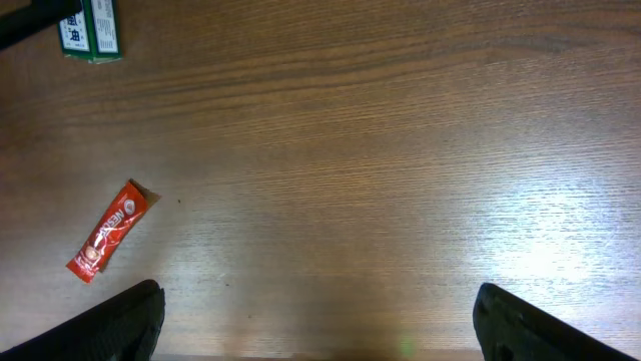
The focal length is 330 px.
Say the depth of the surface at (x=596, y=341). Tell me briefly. The surface at (x=596, y=341) is at a depth of 62 millimetres.
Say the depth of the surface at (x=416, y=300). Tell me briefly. The surface at (x=416, y=300) is at a depth of 318 millimetres.
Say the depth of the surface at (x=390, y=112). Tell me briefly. The surface at (x=390, y=112) is at a depth of 255 millimetres.
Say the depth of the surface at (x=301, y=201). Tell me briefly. The surface at (x=301, y=201) is at a depth of 299 millimetres.
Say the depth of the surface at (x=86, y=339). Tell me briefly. The surface at (x=86, y=339) is at a depth of 65 millimetres.
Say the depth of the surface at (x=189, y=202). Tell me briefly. The surface at (x=189, y=202) is at a depth of 323 millimetres.
